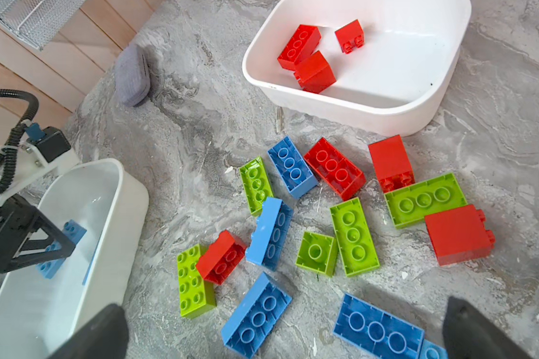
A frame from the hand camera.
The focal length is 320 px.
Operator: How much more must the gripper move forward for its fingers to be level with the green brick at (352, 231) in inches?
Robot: Ignoring sideways offset, the green brick at (352, 231) is ahead of the fingertips along the gripper's axis by 6.9in.
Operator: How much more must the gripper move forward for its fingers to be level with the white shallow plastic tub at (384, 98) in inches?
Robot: Ignoring sideways offset, the white shallow plastic tub at (384, 98) is ahead of the fingertips along the gripper's axis by 11.4in.
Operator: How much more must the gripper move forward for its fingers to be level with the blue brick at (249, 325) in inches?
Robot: Ignoring sideways offset, the blue brick at (249, 325) is ahead of the fingertips along the gripper's axis by 5.1in.
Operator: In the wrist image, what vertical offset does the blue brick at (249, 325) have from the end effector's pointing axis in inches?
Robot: The TCP, moving up or down in the tool frame to center on the blue brick at (249, 325), needs to go 7.4in down.
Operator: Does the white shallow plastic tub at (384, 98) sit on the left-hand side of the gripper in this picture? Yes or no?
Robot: No
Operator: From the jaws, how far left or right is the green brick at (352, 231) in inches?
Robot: Lining my fingers up with the green brick at (352, 231) takes a sideways move of 2.8in right.
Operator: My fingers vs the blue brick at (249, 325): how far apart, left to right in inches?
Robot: The side offset from the fingertips to the blue brick at (249, 325) works out to 1.0in left.
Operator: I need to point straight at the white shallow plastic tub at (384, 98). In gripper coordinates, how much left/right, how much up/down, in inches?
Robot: The sideways and vertical offset from the gripper's axis to the white shallow plastic tub at (384, 98) is 4.9in right and 1.7in down.
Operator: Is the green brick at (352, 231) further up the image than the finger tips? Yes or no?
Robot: Yes.
